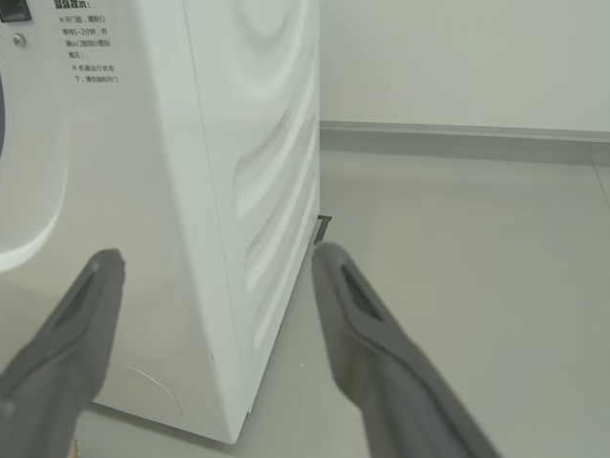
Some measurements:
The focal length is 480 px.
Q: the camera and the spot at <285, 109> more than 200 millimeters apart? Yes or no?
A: Yes.
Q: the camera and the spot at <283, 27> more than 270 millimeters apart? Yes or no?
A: Yes.
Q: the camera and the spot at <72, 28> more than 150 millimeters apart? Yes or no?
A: Yes.
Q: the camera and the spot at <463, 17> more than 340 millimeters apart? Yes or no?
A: Yes.
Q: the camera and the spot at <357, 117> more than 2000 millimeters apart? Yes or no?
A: No.
